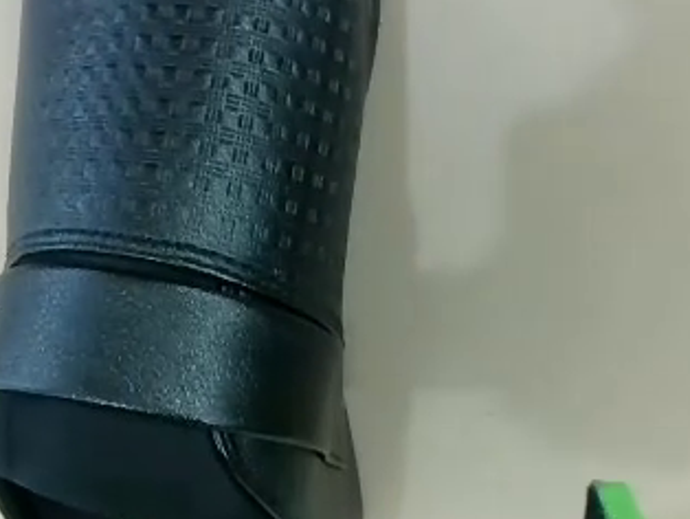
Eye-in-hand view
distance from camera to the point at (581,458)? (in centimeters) 21.7 centimeters from the camera.
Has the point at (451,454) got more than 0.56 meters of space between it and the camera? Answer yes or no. No
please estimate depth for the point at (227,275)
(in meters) That's 0.135 meters.
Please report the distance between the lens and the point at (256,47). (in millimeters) Approximately 139 millimeters.
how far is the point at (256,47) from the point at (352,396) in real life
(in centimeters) I'd say 11.7 centimeters.
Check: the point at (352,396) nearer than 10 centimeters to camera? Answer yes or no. No
